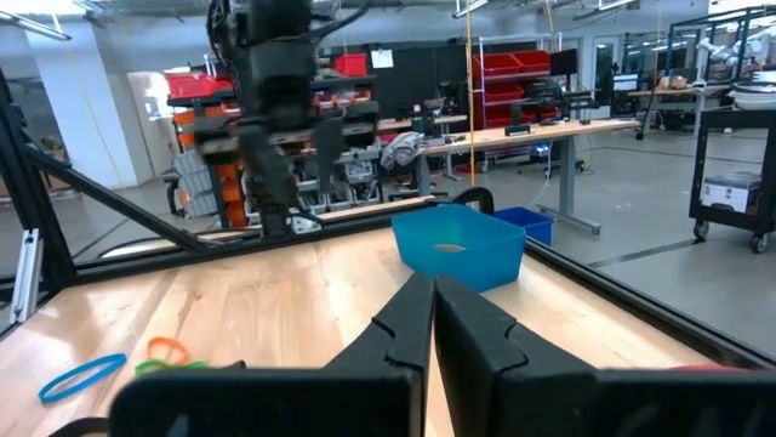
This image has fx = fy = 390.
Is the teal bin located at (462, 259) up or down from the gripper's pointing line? down
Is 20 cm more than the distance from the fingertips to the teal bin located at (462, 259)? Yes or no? no
